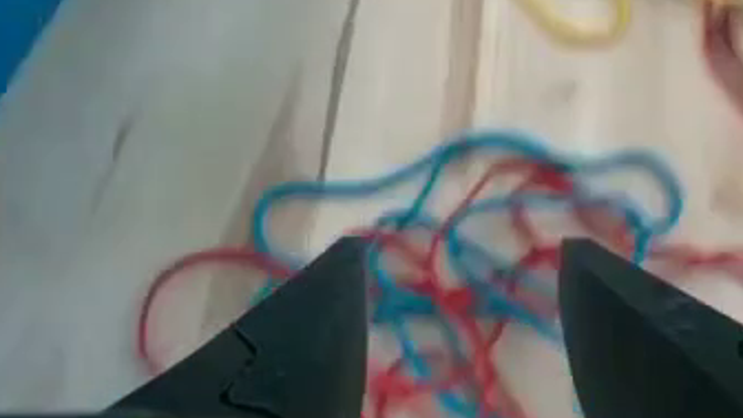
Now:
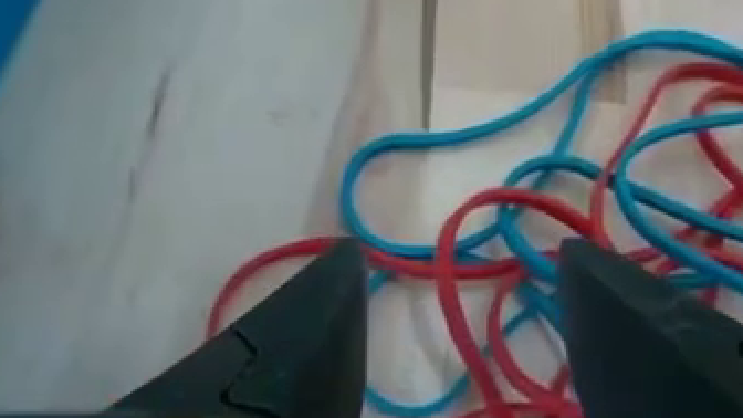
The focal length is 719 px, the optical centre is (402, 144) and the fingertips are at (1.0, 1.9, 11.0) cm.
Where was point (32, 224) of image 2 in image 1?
[15, 213]
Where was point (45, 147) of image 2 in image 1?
[30, 156]
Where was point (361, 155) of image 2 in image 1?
[272, 193]
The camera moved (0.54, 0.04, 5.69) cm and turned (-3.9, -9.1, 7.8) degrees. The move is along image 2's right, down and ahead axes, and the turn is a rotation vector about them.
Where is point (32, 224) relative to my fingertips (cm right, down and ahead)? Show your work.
In image 1: (15, 213)
Lens distortion: small
Without the rotation = (15, 213) rotated by (3.9, 9.1, -7.8) degrees = (162, 202)
Shift in x = 162 − 32 = 130 px
Pixels from centre = 162 − 402 = -240 px
Depth = (focal length × move right − pixels from centre × move ahead) ÷ shift = (719 × 0.54 − (-240) × 5.69) ÷ 130 = (388.26 − (-1365.6)) ÷ 130 = 1753.86 ÷ 130 = 13.5 cm
Right of the camera = (x − centre x) × depth ÷ focal length = (32 − 402) × 13.5 ÷ 719 = -6.9 cm
Down from the camera = (y − centre y) × depth ÷ focal length = (224 − 144) × 13.5 ÷ 719 = 1.5 cm
Offset = (right, down, depth) − fingertips = (-6.9, 1.5, 13.5) − (1.0, 1.9, 11.0) = (-7.9, -0.4, 2.5) cm
Between the fingers? no
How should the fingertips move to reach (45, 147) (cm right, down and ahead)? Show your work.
In image 1: (30, 156)
Lens distortion: small
Without the rotation = (30, 156) rotated by (3.9, 9.1, -7.8) degrees = (166, 148)
Shift in x = 166 − 45 = 121 px
Pixels from centre = 166 − 402 = -236 px
Depth = (focal length × move right − pixels from centre × move ahead) ÷ shift = (719 × 0.54 − (-236) × 5.69) ÷ 121 = (388.26 − (-1342.84)) ÷ 121 = 1731.1 ÷ 121 = 14.3 cm
Right of the camera = (x − centre x) × depth ÷ focal length = (45 − 402) × 14.3 ÷ 719 = -7.1 cm
Down from the camera = (y − centre y) × depth ÷ focal length = (147 − 144) × 14.3 ÷ 719 = 0.1 cm
Offset = (right, down, depth) − fingertips = (-7.1, 0.1, 14.3) − (1.0, 1.9, 11.0) = (-8.1, -1.8, 3.3) cm
Between the fingers? no
